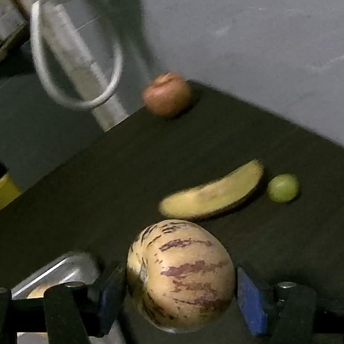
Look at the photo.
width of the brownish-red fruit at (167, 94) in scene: 0.071 m
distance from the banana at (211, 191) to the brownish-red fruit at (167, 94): 0.212 m
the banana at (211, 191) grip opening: 0.030 m
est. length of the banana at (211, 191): 0.105 m
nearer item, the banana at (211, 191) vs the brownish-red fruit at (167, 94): the banana
